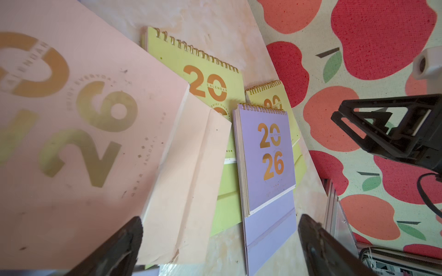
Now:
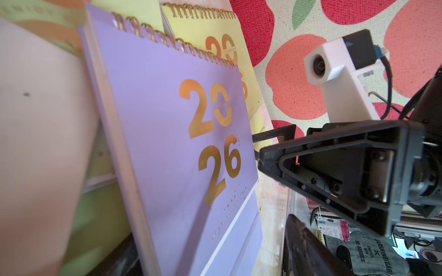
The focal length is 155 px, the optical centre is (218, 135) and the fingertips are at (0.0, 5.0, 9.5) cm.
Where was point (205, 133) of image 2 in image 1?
[266, 147]
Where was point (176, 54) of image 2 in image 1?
[255, 115]
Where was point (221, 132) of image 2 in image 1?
[273, 148]
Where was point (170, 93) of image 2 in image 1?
[253, 130]
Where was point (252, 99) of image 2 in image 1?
[293, 133]
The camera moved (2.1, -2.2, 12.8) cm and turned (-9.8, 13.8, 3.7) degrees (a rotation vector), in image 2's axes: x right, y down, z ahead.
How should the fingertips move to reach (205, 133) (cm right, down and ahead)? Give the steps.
In image 1: (266, 147)
Lens distortion: small, but non-square pixels can throw off triangulation
Estimated depth ≈ 10.9 cm
Right of the camera = (x - centre x) · depth / focal length = (205 - 218) · 10.9 / 155 = -0.9 cm
Down from the camera = (y - centre y) · depth / focal length = (133 - 135) · 10.9 / 155 = -0.1 cm
Offset = (right, down, depth) - fingertips = (-0.9, -0.1, 10.9) - (0.0, 5.0, 9.5) = (-0.9, -5.1, 1.4) cm
Is that point where the fingertips would close? no
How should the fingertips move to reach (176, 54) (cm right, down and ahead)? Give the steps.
In image 1: (255, 115)
Lens distortion: small, but non-square pixels can throw off triangulation
Estimated depth ≈ 9.2 cm
Right of the camera ≈ -2.5 cm
Down from the camera ≈ -4.5 cm
Offset = (right, down, depth) - fingertips = (-2.5, -4.5, 9.2) - (0.0, 5.0, 9.5) = (-2.5, -9.5, -0.3) cm
Is that point where the fingertips would close? no
